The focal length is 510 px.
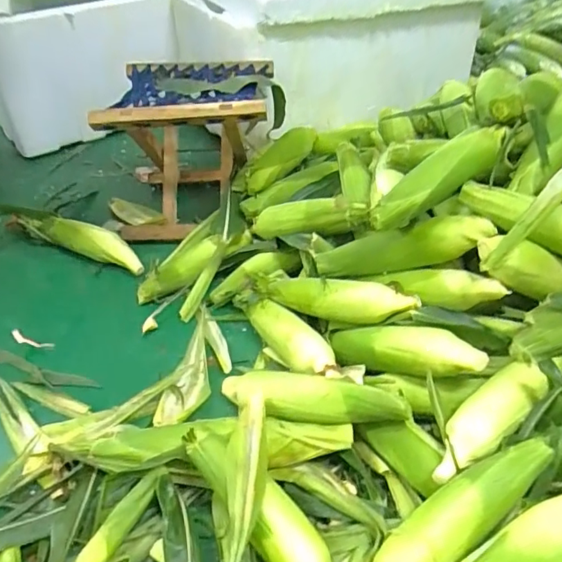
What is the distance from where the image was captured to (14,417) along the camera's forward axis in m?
0.641

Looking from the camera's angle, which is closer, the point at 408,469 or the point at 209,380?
the point at 408,469

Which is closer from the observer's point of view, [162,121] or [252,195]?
[162,121]

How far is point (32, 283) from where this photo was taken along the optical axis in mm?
905

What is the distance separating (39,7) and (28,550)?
1149 millimetres

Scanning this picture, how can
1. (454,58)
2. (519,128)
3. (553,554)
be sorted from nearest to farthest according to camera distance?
(553,554)
(519,128)
(454,58)

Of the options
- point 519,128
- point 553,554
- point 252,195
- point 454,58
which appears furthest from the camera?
point 454,58

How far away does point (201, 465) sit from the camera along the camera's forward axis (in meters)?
0.526

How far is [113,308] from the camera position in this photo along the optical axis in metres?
0.830

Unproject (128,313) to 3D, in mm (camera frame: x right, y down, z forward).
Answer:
(-245, 53, 814)

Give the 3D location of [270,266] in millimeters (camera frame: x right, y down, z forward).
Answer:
(-17, -24, 825)

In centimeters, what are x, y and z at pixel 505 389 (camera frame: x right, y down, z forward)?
(24.5, 11.8, 55.3)

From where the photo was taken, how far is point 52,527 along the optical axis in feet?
1.710

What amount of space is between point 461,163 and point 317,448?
38.4 cm

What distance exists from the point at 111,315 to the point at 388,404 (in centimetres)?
48.6

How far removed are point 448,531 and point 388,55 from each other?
1.149 meters

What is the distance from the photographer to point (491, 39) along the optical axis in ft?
6.573

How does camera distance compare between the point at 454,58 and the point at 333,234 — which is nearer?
the point at 333,234

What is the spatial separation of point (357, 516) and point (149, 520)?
0.221 meters

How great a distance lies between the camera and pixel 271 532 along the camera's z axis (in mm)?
478

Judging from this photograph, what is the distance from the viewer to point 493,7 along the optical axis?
192.5 centimetres

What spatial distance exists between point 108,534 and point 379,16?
110.4cm

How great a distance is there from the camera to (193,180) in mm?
1089
